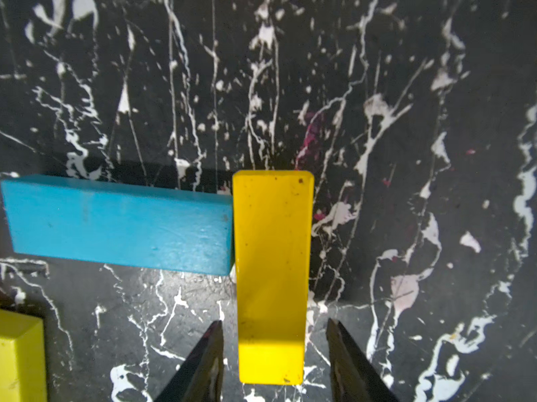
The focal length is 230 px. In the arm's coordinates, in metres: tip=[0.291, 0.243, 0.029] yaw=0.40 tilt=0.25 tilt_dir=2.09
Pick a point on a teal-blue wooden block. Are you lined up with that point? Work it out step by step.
Teal-blue wooden block: pixel (70, 218)
Where the gripper would land: (279, 332)
Offset right in the image ~ -0.082 m
Offset up in the image ~ 0.045 m
Image right, in the arm's axes = (cos(yaw), sin(yaw)) = (cos(0.40), sin(0.40)) = (0.921, 0.389)
Image up, in the arm's axes = (-sin(yaw), cos(yaw)) = (-0.389, 0.921)
Move = offset right * image right + offset up * image up = -0.082 * (0.921, 0.389) + 0.045 * (-0.389, 0.921) = (-0.093, 0.010) m
New position = tip + move = (0.291, 0.243) + (-0.093, 0.010) = (0.198, 0.253) m
Length of the move = sqrt((-0.093)**2 + 0.010**2) = 0.094 m
Lined up (within 0.02 m)? 0.094 >= 0.02, so no
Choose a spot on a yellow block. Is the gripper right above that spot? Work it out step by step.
Yellow block: pixel (272, 194)
Where the gripper would land: (279, 332)
Offset right in the image ~ -0.003 m
Offset up in the image ~ 0.055 m
Image right, in the arm's axes = (cos(yaw), sin(yaw)) = (cos(0.40), sin(0.40)) = (0.921, 0.389)
Image up, in the arm's axes = (-sin(yaw), cos(yaw)) = (-0.389, 0.921)
Move = offset right * image right + offset up * image up = -0.003 * (0.921, 0.389) + 0.055 * (-0.389, 0.921) = (-0.024, 0.049) m
New position = tip + move = (0.291, 0.243) + (-0.024, 0.049) = (0.267, 0.292) m
Length of the move = sqrt((-0.024)**2 + 0.049**2) = 0.055 m
Lined up (within 0.02 m)? 0.055 >= 0.02, so no
